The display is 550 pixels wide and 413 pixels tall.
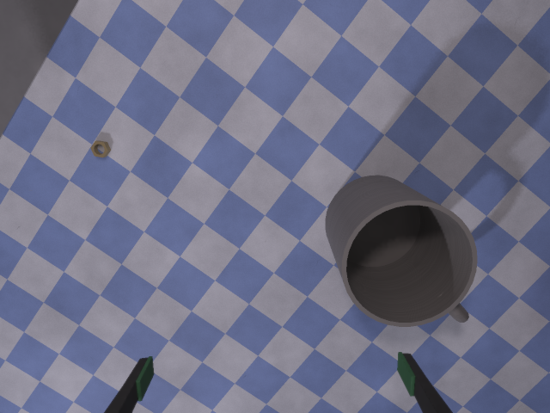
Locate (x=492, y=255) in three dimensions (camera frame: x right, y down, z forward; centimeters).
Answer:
(19.4, 4.3, 35.2)

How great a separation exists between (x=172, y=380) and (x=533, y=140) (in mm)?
393

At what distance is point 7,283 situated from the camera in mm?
367

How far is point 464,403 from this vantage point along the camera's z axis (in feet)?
1.271

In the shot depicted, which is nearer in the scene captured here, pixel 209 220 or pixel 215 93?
pixel 215 93

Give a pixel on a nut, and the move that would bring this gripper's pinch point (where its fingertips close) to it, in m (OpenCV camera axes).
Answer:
(95,149), offset (-0.152, -0.107, 0.185)

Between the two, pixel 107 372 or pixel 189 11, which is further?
pixel 107 372

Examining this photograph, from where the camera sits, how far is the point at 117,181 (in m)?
0.343

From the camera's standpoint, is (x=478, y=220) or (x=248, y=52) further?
(x=478, y=220)

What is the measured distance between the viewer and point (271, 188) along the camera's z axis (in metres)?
0.342

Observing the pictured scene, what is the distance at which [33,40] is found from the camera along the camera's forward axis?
1.071m

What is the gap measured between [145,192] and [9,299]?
17.2 cm

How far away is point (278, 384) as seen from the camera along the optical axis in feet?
1.267

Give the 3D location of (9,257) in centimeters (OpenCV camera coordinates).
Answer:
(-24.4, 4.7, 36.1)

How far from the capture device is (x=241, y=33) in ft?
1.030

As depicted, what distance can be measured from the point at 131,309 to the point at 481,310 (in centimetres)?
32.6

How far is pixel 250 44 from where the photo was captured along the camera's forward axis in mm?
316

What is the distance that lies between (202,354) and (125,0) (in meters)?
0.315

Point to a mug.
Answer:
[400, 252]
